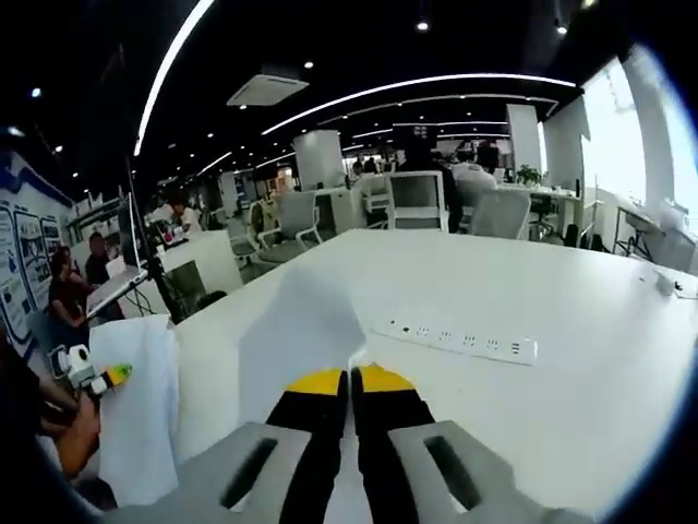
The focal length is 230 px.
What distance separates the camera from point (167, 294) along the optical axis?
2.196 feet

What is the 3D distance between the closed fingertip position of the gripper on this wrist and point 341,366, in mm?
224

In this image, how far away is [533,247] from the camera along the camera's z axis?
0.61 m

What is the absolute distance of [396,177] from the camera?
63.08 inches

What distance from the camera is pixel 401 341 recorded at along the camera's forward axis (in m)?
0.36

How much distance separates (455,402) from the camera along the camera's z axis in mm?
231

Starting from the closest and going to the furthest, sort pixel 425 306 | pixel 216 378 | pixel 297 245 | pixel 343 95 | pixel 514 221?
pixel 216 378
pixel 425 306
pixel 514 221
pixel 297 245
pixel 343 95

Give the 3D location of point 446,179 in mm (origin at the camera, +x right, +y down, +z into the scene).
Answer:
(754, -669, 1587)

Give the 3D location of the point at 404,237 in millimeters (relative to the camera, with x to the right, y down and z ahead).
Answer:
(214, -111, 882)

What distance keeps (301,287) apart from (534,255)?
71.7 centimetres

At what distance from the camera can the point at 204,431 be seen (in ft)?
0.69

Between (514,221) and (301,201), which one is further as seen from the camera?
(301,201)

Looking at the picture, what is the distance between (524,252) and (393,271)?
0.45m

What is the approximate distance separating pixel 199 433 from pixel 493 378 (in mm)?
421

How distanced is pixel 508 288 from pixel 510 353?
0.695ft

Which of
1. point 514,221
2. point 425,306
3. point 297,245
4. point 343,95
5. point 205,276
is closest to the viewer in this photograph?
point 425,306

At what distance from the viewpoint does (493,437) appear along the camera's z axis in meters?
0.17

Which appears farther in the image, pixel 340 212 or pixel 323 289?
pixel 340 212

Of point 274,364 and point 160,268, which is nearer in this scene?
point 274,364

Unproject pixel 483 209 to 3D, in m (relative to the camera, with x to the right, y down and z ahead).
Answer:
(0.688, -0.290, 1.012)

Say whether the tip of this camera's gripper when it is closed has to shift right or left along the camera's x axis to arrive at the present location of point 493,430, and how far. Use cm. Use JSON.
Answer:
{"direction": "right", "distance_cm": 15.5}

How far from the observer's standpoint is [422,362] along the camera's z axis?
1.008 ft

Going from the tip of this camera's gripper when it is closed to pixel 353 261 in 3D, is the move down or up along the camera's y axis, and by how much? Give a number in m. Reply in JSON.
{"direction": "up", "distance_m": 0.068}

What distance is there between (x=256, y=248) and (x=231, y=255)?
0.43m

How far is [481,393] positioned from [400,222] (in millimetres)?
1703

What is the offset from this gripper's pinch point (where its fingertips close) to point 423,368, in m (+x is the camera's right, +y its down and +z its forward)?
(0.096, 0.093, 0.170)

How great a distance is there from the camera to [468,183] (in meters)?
1.80
